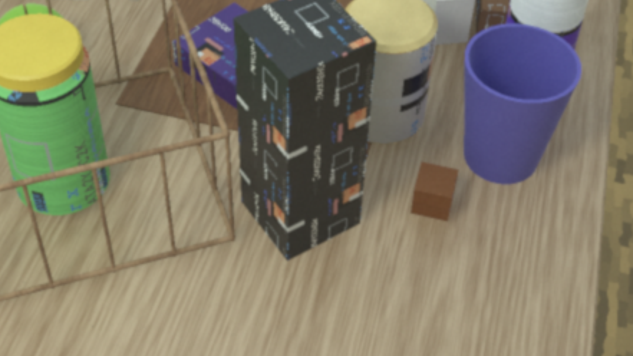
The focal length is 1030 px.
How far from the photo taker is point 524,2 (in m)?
0.804

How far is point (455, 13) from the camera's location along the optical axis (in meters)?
0.914

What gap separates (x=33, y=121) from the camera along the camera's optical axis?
0.714 meters

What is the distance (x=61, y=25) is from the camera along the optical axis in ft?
2.369

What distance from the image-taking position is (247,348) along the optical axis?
2.401 feet

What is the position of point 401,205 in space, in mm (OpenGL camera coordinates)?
(67, -22, -819)

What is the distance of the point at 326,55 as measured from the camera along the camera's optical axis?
64.9 centimetres

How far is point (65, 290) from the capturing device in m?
0.759

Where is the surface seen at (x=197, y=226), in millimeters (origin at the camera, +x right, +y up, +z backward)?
(-92, -37, -801)

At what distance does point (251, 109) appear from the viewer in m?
0.712

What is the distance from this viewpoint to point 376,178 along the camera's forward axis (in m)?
0.837

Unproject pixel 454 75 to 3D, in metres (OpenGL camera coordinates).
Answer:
(0.123, 0.091, -0.918)
